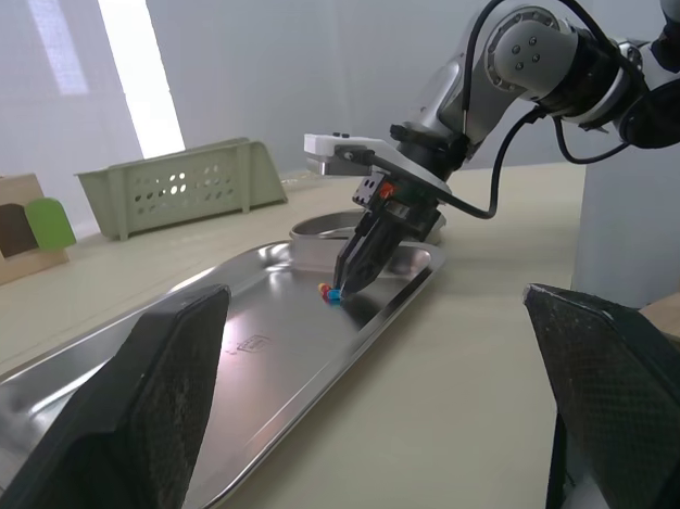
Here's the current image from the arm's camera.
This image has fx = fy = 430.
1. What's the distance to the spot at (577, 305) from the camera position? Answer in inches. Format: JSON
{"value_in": 3.2}
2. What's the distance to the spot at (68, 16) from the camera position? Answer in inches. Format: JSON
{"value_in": 36.8}
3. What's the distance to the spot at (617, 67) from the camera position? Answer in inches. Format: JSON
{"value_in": 12.2}
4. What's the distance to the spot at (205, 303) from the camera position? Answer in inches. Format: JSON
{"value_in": 3.4}
